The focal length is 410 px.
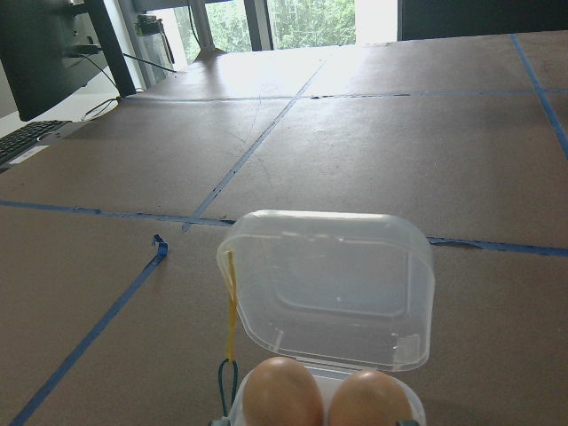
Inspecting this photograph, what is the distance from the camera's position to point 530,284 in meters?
0.321

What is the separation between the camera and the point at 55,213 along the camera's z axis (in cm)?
53.0

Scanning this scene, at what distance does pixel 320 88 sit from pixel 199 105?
247 millimetres

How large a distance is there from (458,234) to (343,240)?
222 millimetres

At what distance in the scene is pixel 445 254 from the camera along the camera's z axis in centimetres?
36.3

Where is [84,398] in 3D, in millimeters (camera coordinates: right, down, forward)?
(-140, 128, 289)

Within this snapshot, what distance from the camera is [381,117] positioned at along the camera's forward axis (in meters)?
0.648

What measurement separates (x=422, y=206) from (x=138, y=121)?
1.954 feet

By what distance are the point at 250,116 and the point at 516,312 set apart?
54.7cm

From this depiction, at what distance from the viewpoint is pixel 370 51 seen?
3.282 ft

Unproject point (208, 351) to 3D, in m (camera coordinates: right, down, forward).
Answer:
(-0.057, 0.102, 0.309)

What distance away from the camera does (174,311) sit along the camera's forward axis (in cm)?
35.1

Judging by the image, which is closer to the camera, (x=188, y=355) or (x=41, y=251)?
(x=188, y=355)

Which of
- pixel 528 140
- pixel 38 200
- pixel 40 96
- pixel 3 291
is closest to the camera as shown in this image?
pixel 3 291

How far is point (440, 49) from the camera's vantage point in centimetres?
93.4

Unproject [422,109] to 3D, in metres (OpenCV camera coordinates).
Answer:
(0.216, -0.166, 0.649)

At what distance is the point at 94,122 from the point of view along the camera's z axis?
84.2 centimetres

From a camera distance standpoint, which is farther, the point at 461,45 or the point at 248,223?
the point at 461,45

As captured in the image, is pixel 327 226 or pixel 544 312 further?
pixel 544 312

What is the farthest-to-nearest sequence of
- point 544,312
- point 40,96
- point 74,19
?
point 74,19 > point 40,96 > point 544,312

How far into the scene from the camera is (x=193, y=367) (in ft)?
0.980

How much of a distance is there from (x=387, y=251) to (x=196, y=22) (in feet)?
3.984

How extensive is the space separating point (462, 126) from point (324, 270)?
1.480 ft
